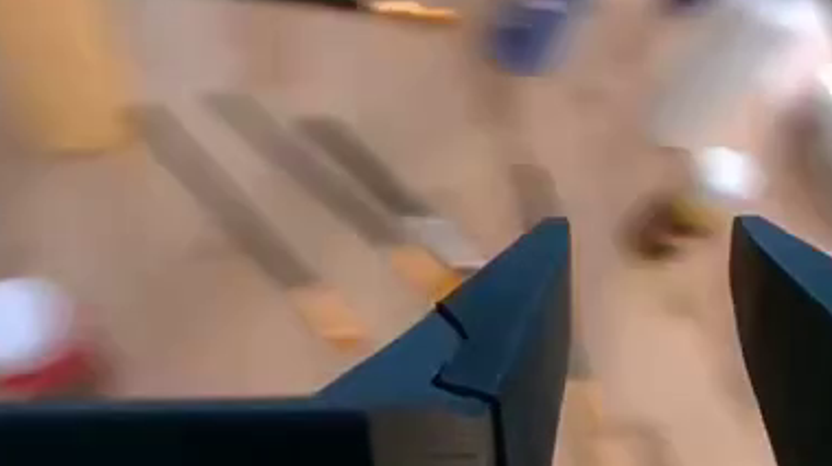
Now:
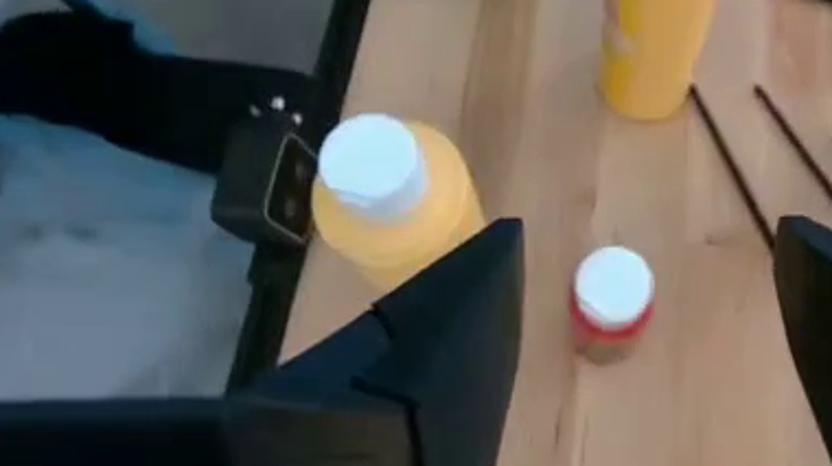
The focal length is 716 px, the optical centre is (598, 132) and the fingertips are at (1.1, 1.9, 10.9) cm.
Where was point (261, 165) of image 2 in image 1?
out of view
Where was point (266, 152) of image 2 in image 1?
out of view
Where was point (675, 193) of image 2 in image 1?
[138, 222]
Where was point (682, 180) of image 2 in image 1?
[144, 206]
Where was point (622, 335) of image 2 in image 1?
[32, 379]
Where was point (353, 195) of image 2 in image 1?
out of view
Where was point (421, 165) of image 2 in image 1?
out of view
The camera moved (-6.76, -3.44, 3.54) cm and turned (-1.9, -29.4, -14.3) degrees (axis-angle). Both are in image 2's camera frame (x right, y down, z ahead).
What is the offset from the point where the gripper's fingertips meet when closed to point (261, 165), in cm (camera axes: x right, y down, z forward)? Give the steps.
Match in image 1: out of view, so can't triangulate
Depth ≈ 31.4 cm
Right of the camera = (x - centre x) × depth / focal length = (261 - 598) × 31.4 / 716 = -14.8 cm
Down from the camera = (y - centre y) × depth / focal length = (165 - 132) × 31.4 / 716 = 1.4 cm
Offset = (right, down, depth) - fingertips = (-14.8, 1.4, 31.4) - (1.1, 1.9, 10.9) = (-15.9, -0.5, 20.5) cm
Between the fingers? no
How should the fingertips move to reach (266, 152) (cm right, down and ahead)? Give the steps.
Match in image 1: out of view, so can't triangulate
Depth ≈ 31.7 cm
Right of the camera = (x - centre x) × depth / focal length = (266 - 598) × 31.7 / 716 = -14.7 cm
Down from the camera = (y - centre y) × depth / focal length = (152 - 132) × 31.7 / 716 = 0.9 cm
Offset = (right, down, depth) - fingertips = (-14.7, 0.9, 31.7) - (1.1, 1.9, 10.9) = (-15.8, -1.0, 20.8) cm
Between the fingers? no
